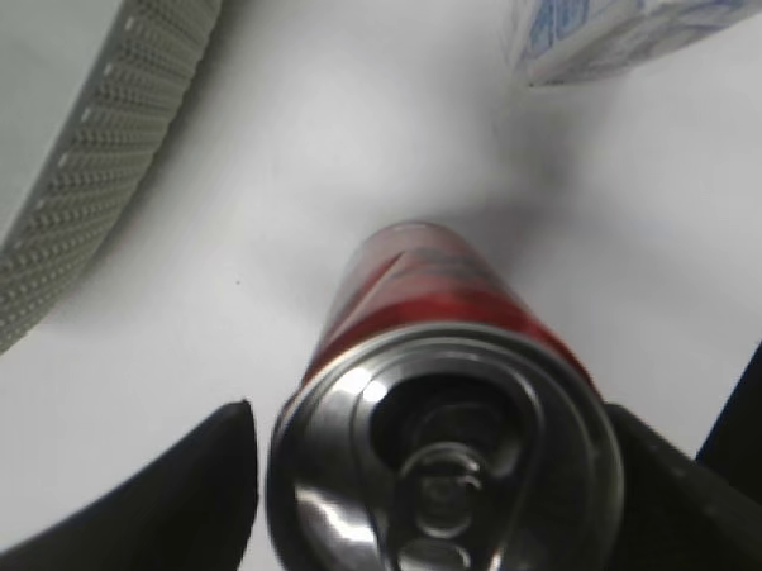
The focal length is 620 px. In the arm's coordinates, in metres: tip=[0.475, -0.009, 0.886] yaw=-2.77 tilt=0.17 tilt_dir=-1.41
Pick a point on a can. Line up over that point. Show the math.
Can: at (442, 456)
Where the gripper would land: (416, 447)
Error right in the image ≈ 0.003 m
Error up in the image ≈ 0.015 m
Image right, in the arm's axes = (cos(yaw), sin(yaw)) = (cos(-2.77), sin(-2.77)) = (-0.932, -0.363)
Image up, in the arm's axes = (-sin(yaw), cos(yaw)) = (0.363, -0.932)
Move = error right × image right + error up × image up = 0.003 × (-0.932, -0.363) + 0.015 × (0.363, -0.932) = (0.003, -0.015) m
New position = tip + move = (0.475, -0.009) + (0.003, -0.015) = (0.478, -0.024) m
Distance to move = √(0.003² + (-0.015)²) = 0.015 m
Lined up before moving (within 0.02 m)? 0.015 < 0.02, so yes
